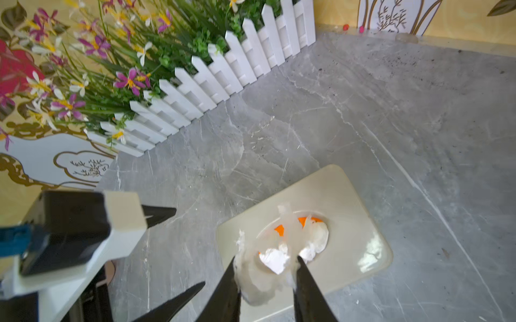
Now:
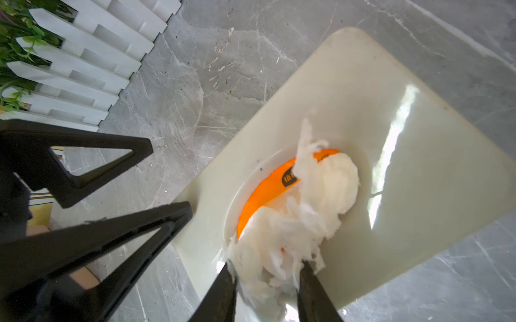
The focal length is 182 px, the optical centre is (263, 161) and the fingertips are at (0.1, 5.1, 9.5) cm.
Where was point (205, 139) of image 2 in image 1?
[237, 181]
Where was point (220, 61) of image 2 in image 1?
[260, 133]
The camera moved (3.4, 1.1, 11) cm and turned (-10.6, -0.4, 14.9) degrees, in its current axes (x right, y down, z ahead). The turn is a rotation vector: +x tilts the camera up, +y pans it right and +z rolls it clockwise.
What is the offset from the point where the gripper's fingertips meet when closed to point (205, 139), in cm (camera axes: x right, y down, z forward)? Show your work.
Same point in image 1: (237, 181)
Lens distortion: small
With the camera's turn undone = (237, 181) rotated by (10.6, 0.4, -14.9) degrees = (240, 153)
Disparity in x = 240 - 205 = 35 px
Pixels from centre = 240 - 263 = -23 px
Depth = (focal length * move right - pixels from centre * move ahead) / disparity = (182 * 3.4 - (-23) * 11) / 35 = (618.8 - (-253)) / 35 = 871.8 / 35 = 24.9 cm
Right of the camera ≈ -7.9 cm
Down from the camera ≈ -2.8 cm
Offset = (right, down, depth) - fingertips = (-7.9, -2.8, 24.9) - (0.1, 5.1, 9.5) = (-8.0, -7.9, 15.4) cm
Would the fingertips close on that exact spot? no
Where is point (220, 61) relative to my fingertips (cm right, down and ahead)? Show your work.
Same point in image 1: (260, 133)
Lens distortion: small, but non-square pixels can throw off triangulation
Depth ≈ 24.6 cm
Right of the camera ≈ -5.8 cm
Down from the camera ≈ -12.7 cm
Offset = (right, down, depth) - fingertips = (-5.8, -12.7, 24.6) - (0.1, 5.1, 9.5) = (-5.9, -17.8, 15.1) cm
Would the fingertips close on that exact spot? no
